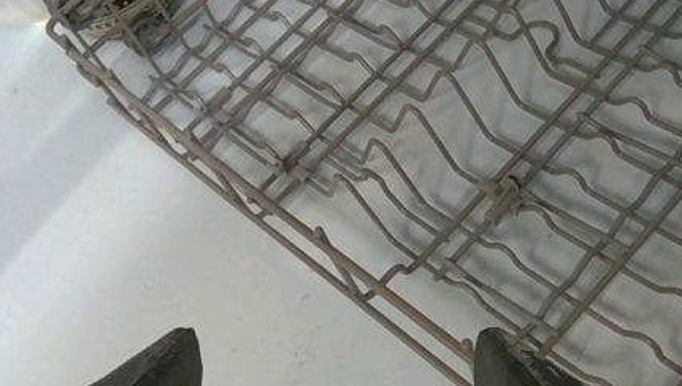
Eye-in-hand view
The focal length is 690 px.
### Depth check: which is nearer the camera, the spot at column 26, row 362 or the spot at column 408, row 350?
the spot at column 408, row 350

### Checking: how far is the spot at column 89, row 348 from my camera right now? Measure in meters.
~0.425 m

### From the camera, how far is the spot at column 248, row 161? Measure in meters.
~0.466 m

